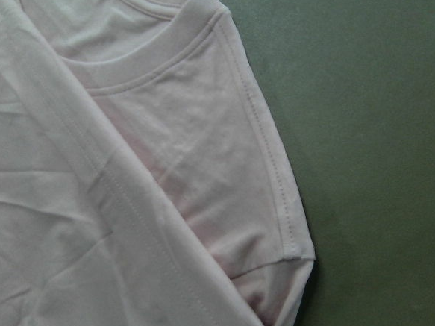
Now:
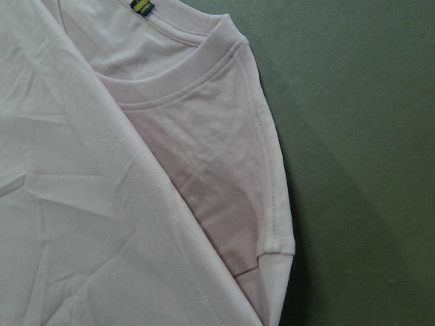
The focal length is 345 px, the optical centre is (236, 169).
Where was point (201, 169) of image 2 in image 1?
[177, 162]
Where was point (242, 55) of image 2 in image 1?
[223, 28]
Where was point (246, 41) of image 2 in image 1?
[228, 11]
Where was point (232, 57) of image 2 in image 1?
[212, 30]
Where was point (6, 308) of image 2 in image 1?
out of view
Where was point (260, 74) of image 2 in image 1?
[244, 49]
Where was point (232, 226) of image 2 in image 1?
[215, 229]
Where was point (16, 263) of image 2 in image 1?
out of view
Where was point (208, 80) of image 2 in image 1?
[184, 59]
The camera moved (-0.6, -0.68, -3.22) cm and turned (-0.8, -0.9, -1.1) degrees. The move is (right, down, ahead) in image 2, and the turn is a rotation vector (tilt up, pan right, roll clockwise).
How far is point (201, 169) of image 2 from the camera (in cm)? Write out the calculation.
Same point in image 1: (177, 162)
Lens distortion: small
Corrected for the turn = (177, 162) rotated by (0.8, 0.9, 1.1) degrees = (183, 156)
Disparity in x = 183 - 201 = -18 px
Pixels from centre = 183 - 236 = -53 px
Depth = (focal length * move right - pixels from centre * move ahead) / disparity = (345 * (-0.6) - (-53) * (-3.22)) / (-18) = (-207 - 170.66) / (-18) = -377.66 / (-18) = 21.0 cm
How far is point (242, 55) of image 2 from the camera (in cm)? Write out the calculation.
Same point in image 1: (223, 28)
Lens distortion: small
Corrected for the turn = (223, 28) rotated by (0.8, 0.9, 1.1) degrees = (231, 22)
Disparity in y = 22 - 55 = -33 px
Pixels from centre = 22 - 169 = -147 px
Depth = (focal length * move down - pixels from centre * move ahead) / disparity = (345 * (-0.68) - (-147) * (-3.22)) / (-33) = (-234.6 - 473.34) / (-33) = -707.94 / (-33) = 21.5 cm
